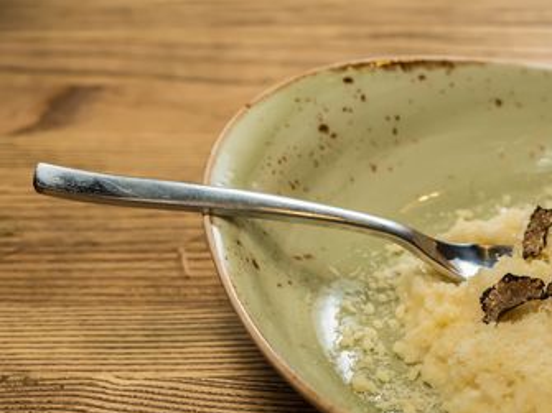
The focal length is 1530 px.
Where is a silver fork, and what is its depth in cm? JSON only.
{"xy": [264, 209], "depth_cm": 54.1}
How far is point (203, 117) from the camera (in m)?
0.699
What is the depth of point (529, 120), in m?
0.634
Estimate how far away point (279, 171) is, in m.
0.584
